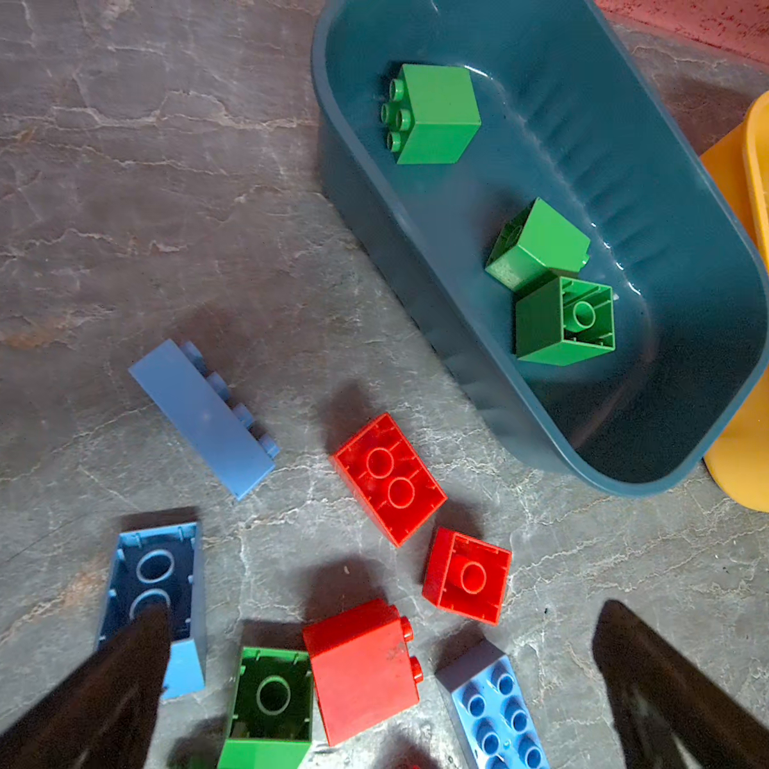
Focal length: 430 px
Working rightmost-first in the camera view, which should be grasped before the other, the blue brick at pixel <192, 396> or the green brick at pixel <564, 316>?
The green brick
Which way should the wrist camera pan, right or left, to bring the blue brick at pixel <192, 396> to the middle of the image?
Left
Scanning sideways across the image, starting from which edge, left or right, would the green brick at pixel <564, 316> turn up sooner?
Right
